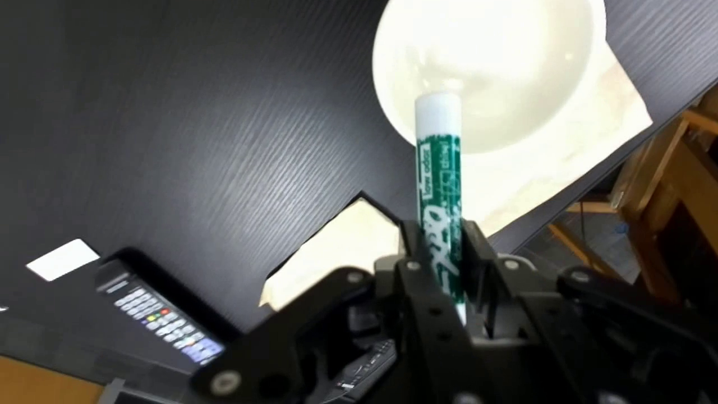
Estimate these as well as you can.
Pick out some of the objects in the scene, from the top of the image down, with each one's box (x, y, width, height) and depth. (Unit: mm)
white bowl: [372, 0, 233, 153]; 283 mm
beige napkin: [260, 44, 392, 266]; 353 mm
wooden chair: [549, 89, 169, 215]; 1221 mm
white card: [26, 238, 73, 43]; 396 mm
black remote control: [96, 256, 129, 109]; 395 mm

